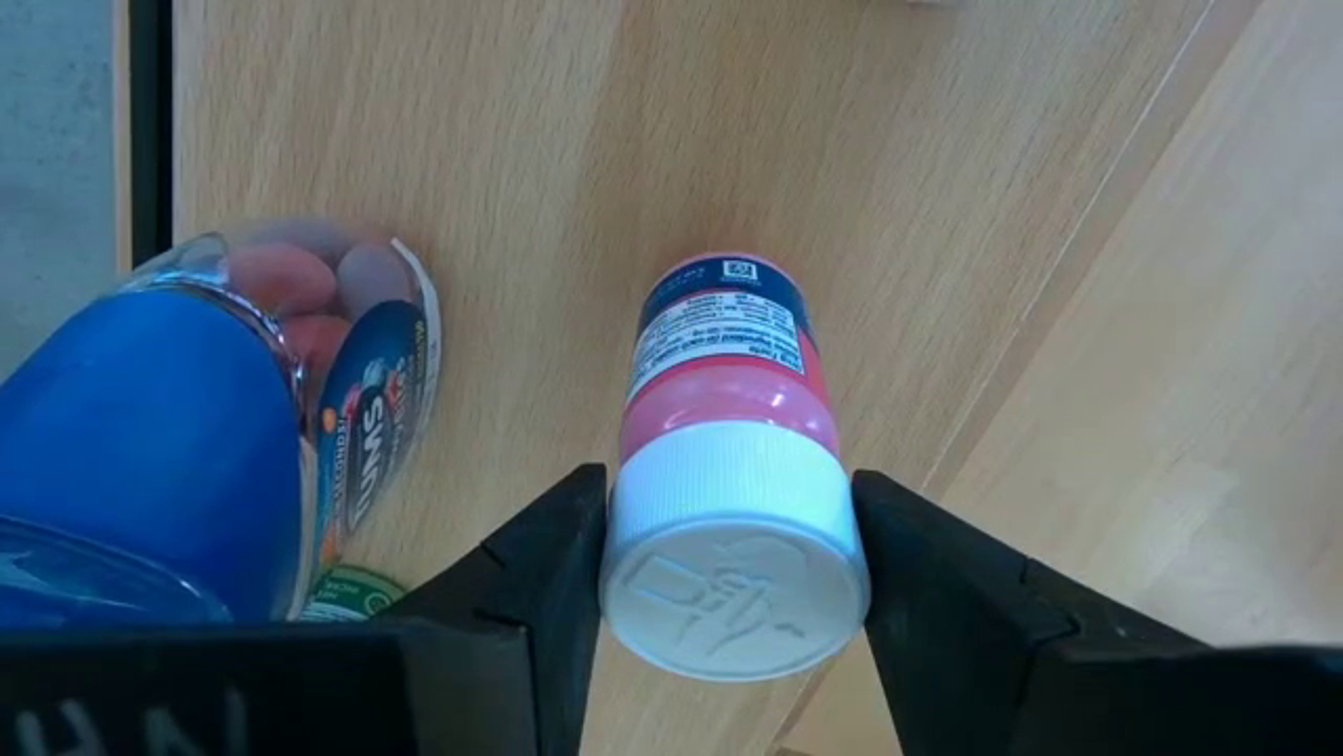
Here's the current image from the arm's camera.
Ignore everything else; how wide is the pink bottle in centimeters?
3.2 cm
